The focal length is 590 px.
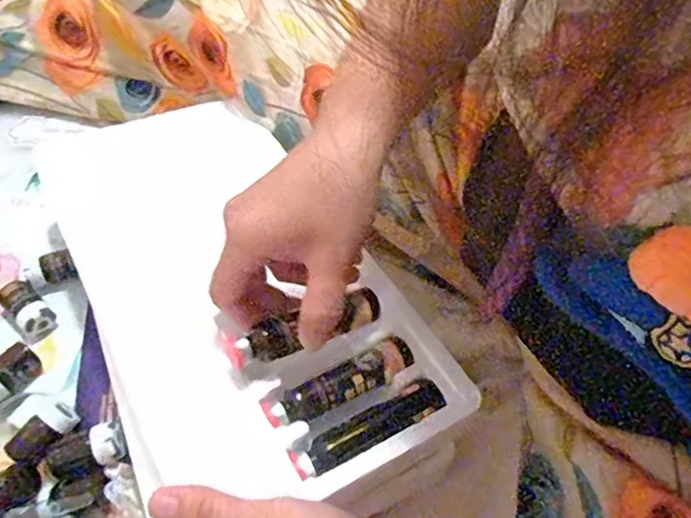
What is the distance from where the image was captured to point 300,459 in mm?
288

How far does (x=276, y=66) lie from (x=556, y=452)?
0.310 m

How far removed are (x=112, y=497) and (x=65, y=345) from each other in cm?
11.5

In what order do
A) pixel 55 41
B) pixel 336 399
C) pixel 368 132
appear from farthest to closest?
pixel 55 41 → pixel 336 399 → pixel 368 132

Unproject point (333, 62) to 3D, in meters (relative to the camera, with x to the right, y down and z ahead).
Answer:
(-0.009, -0.138, 0.416)

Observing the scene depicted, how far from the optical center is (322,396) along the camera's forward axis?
306 millimetres

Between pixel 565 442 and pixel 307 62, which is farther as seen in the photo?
pixel 307 62

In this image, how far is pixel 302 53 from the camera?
16.54 inches

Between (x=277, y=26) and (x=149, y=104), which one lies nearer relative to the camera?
(x=277, y=26)

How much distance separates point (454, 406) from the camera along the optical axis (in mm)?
307

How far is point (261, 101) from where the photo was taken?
0.441 meters

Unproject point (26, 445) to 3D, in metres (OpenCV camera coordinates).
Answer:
(-0.182, 0.107, 0.342)

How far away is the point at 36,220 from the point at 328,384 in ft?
0.957

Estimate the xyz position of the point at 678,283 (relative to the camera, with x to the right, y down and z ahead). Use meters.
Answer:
(0.089, 0.007, 0.156)

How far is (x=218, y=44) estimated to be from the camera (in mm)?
443

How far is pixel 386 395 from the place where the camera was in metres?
0.314

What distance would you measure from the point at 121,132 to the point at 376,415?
0.290 m

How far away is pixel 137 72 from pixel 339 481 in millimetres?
376

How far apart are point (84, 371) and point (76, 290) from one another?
69mm

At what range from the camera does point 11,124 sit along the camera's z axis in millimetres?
519

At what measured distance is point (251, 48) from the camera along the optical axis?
429 mm

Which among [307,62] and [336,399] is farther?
[307,62]

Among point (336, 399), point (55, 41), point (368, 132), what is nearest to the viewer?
point (368, 132)
